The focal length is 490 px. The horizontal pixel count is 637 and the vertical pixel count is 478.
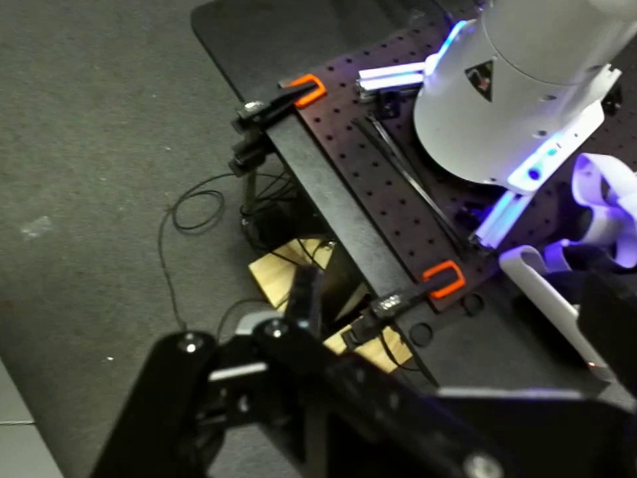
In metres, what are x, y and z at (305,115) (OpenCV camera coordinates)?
(-0.013, -0.127, 0.499)

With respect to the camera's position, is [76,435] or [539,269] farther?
[76,435]

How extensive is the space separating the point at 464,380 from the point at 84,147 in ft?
4.155

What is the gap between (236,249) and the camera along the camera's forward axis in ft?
4.313

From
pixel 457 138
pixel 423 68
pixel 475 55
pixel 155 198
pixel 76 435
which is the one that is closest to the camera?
pixel 475 55

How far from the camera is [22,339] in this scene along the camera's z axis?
1163 millimetres

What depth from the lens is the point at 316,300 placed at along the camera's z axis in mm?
136

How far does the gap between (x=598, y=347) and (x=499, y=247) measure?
33.1cm

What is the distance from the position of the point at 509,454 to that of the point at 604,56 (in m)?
0.342

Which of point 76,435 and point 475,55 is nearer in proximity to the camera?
point 475,55

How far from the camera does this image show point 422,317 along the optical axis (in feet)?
1.438

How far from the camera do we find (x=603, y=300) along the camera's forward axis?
0.460 feet

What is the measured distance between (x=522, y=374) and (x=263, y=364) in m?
0.390

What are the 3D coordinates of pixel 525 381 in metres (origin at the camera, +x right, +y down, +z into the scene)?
(0.188, 0.129, 0.431)

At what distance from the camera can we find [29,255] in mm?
1237

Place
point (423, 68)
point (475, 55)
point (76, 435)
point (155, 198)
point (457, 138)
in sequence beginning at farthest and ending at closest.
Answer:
1. point (155, 198)
2. point (76, 435)
3. point (423, 68)
4. point (457, 138)
5. point (475, 55)

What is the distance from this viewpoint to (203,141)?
1418mm

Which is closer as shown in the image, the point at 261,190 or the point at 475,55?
the point at 475,55

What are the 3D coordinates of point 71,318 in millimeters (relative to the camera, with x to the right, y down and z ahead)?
(-583, 188, 1197)

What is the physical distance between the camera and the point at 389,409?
3.25 inches

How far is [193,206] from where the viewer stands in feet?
4.404

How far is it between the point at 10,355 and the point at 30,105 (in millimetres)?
684

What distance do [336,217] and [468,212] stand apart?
12.9 centimetres
